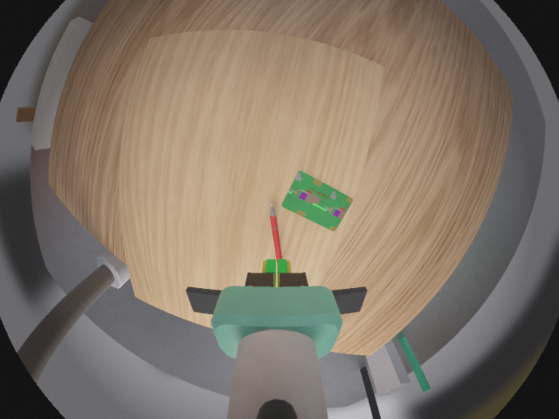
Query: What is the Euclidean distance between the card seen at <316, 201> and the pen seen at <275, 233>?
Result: 7.0 cm
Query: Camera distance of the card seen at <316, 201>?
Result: 24.5 cm
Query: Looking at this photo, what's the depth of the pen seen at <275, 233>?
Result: 25.1 cm
